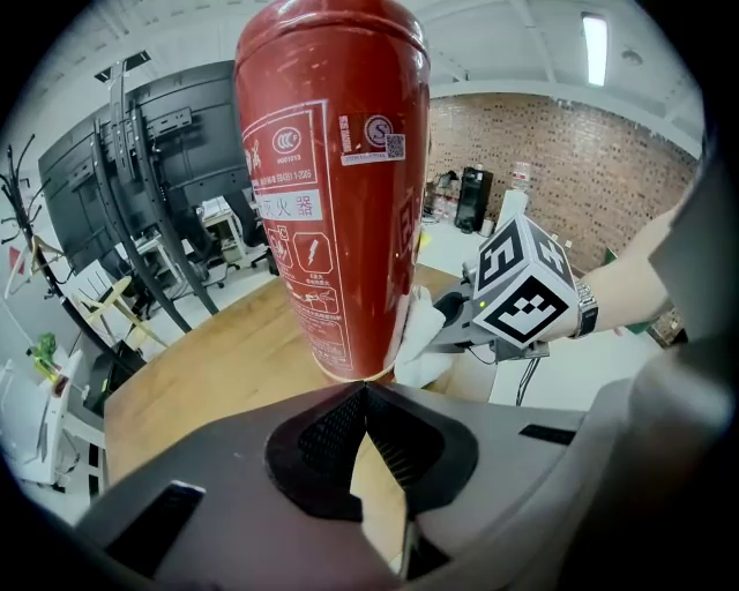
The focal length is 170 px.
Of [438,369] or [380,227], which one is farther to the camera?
[438,369]

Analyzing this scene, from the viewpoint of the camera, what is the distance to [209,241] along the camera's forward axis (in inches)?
59.73

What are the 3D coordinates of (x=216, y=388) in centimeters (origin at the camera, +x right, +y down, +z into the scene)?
(-27.4, 18.6, 24.1)

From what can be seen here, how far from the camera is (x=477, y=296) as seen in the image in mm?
130

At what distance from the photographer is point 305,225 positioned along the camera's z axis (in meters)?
0.086

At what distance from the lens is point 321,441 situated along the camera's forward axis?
61 millimetres

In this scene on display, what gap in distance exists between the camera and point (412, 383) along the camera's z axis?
9.20 inches

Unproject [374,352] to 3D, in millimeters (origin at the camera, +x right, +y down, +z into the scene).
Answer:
(12, 64, 168)

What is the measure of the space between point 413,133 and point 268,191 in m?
0.083

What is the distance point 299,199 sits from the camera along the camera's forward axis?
0.077m

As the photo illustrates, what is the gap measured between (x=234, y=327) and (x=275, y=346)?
0.136m

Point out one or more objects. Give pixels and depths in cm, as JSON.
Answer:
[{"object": "cylinder", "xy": [335, 196], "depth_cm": 7.6}]

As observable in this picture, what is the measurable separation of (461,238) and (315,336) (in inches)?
117.23

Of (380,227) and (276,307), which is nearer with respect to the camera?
(380,227)

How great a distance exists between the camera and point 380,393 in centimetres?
8.7

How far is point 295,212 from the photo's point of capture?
83 mm

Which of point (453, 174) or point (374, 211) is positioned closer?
point (374, 211)

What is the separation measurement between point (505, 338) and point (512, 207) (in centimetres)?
307.6
